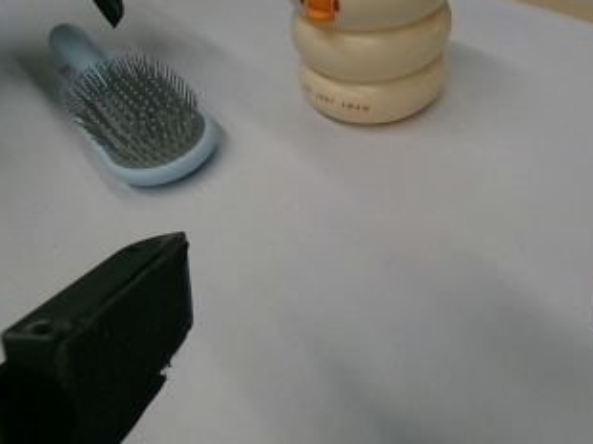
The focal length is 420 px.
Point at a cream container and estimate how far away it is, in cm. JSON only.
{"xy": [370, 29], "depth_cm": 22.6}
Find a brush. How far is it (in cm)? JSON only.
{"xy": [148, 129], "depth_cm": 24.7}
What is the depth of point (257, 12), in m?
0.408
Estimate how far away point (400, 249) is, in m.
0.217
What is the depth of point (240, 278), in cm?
21.2
